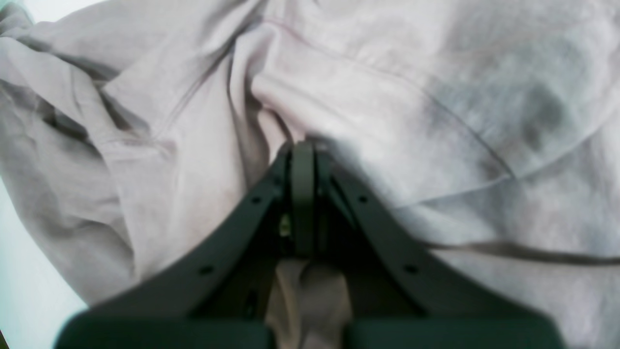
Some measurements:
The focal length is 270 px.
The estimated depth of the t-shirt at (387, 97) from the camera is 12cm.
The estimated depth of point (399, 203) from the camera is 11cm.
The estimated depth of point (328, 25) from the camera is 13cm.
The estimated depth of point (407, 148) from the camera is 11cm.
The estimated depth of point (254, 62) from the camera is 14cm.
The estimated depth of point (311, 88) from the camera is 13cm.
